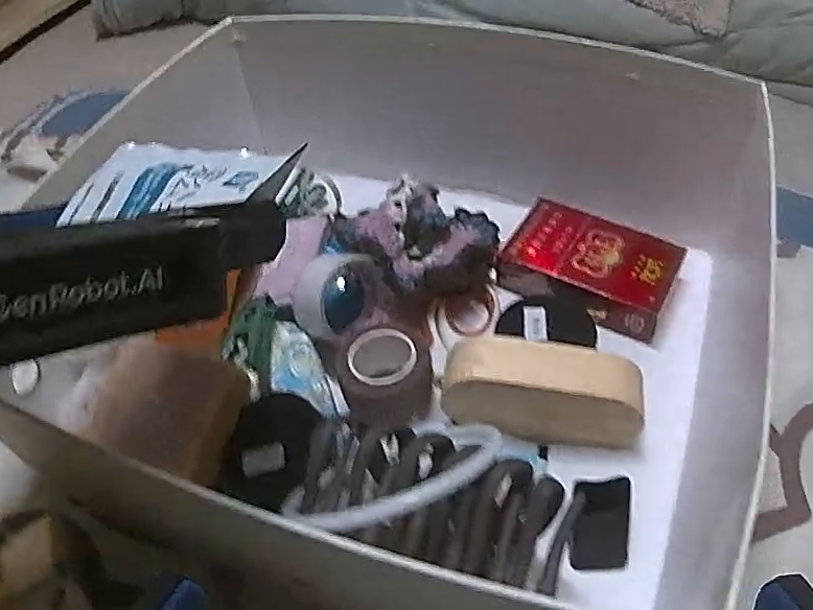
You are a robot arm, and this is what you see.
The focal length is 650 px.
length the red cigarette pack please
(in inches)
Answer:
It measures roughly 3.4 inches.
